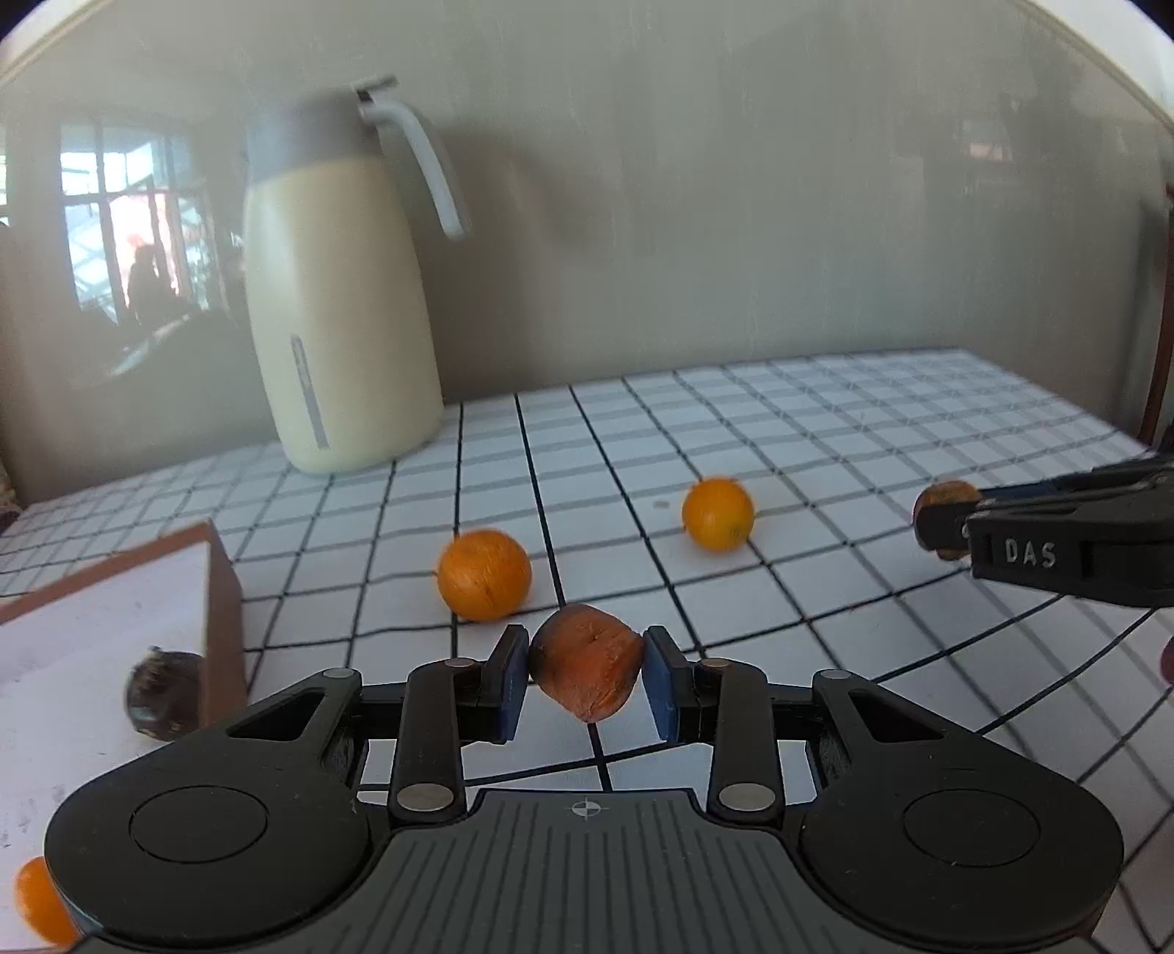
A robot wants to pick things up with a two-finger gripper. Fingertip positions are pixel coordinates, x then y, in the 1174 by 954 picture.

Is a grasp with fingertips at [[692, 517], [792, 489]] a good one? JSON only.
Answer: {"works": false, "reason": "finger_hits_object"}

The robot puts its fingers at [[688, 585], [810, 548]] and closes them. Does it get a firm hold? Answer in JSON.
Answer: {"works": false, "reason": "misses"}

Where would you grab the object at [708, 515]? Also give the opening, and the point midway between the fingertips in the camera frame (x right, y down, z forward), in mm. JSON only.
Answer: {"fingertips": [[669, 531], [763, 528]], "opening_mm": 46, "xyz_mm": [62, 11, 259]}

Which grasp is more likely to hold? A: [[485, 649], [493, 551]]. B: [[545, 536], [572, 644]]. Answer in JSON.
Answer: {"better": "A", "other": "slips"}

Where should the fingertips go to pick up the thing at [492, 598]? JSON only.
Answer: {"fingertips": [[406, 630], [563, 561]]}

